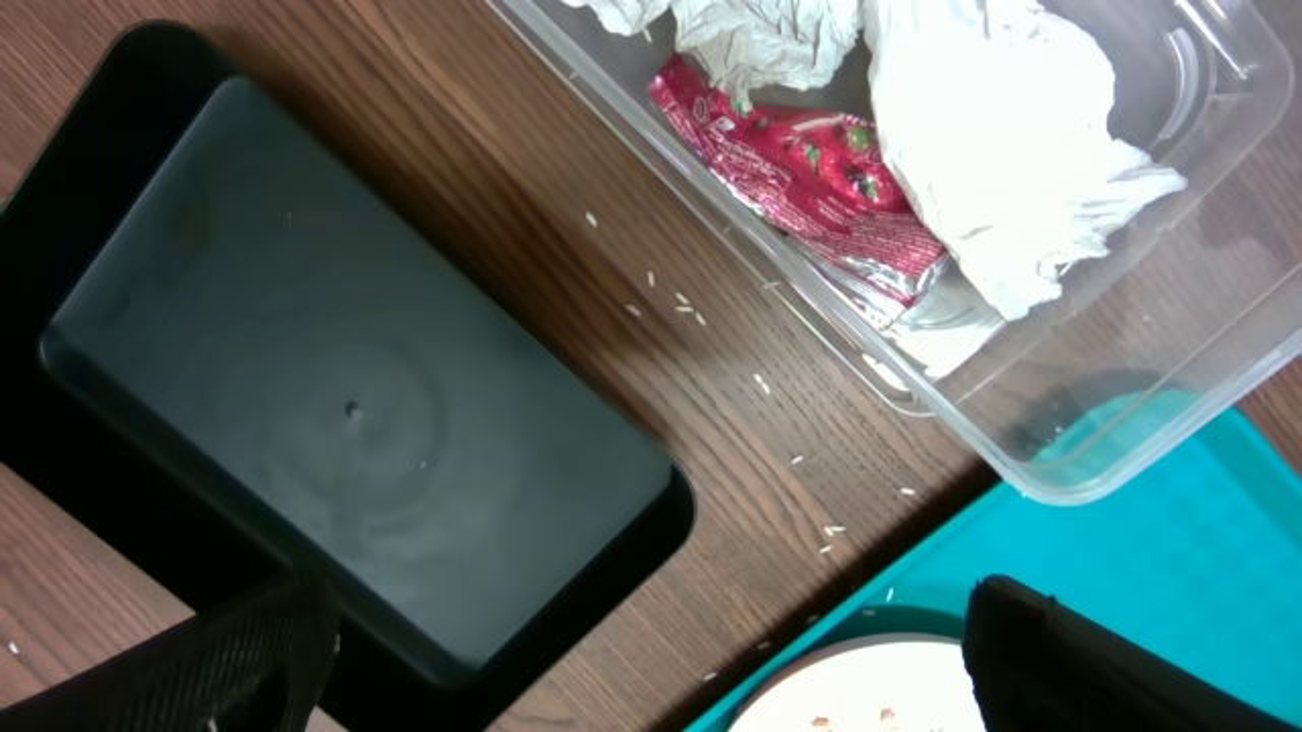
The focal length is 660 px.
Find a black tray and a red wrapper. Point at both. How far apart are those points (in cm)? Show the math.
Black tray: pixel (125, 440), depth ≈ 29.9 cm
Red wrapper: pixel (798, 163), depth ≈ 23.6 cm
Offset in the image plane ≈ 31.2 cm
Depth offset = 29.9 − 23.6 = 6.3 cm
Straight-line distance = √(offset in the image plane² + depth offset²) = √(31.2² + 6.3²) = 31.8 cm
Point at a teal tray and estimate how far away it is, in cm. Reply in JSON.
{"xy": [1168, 560], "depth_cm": 29.1}
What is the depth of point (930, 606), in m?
0.30
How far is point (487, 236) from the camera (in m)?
0.28
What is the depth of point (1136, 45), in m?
0.25
